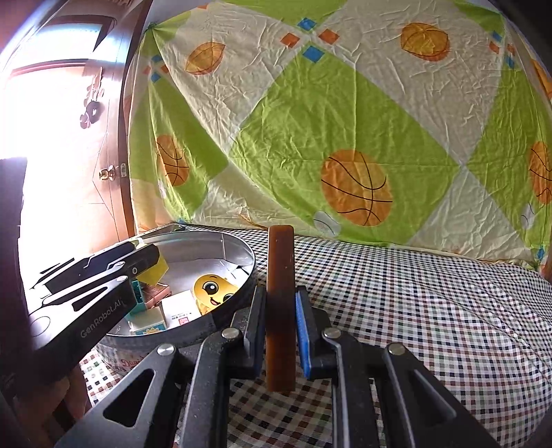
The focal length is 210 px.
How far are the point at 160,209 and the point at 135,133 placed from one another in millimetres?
295

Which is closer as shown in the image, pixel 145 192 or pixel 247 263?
pixel 247 263

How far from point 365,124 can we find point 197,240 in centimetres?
39.0

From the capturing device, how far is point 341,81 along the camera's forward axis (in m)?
0.331

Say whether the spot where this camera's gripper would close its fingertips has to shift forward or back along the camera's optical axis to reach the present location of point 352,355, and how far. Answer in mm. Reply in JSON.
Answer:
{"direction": "back", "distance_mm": 66}

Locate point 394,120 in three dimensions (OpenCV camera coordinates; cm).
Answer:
(22.8, -22.9, 32.4)

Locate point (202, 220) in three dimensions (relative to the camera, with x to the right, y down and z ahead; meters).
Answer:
(-0.214, -0.050, 0.573)

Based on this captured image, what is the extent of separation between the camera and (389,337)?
0.663 ft

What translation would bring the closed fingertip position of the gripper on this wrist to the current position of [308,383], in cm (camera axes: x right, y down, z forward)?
(2.6, 9.6, 2.9)

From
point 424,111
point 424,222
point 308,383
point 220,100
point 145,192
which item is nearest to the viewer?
point 308,383

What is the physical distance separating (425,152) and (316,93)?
0.251m

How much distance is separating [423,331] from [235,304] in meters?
0.226

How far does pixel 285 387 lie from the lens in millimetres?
92

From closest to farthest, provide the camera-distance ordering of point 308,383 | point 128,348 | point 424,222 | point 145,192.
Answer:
point 128,348 < point 308,383 < point 424,222 < point 145,192

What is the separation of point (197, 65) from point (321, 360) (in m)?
0.672

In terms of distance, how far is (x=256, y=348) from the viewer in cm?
7.1

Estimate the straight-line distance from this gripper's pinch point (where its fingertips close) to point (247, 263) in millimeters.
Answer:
212

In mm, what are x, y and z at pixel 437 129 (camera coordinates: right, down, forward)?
(319, -217, 292)

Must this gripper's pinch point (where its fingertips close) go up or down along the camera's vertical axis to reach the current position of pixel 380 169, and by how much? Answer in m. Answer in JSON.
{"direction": "up", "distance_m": 0.171}

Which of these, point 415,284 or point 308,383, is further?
point 415,284

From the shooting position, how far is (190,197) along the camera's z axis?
565 millimetres

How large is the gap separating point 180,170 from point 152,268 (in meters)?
0.484

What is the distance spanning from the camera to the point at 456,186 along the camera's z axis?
314mm

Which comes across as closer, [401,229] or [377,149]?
[377,149]

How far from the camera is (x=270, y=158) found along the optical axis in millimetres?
448

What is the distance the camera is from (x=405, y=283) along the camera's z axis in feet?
0.993

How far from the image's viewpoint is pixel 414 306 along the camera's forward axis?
0.806ft
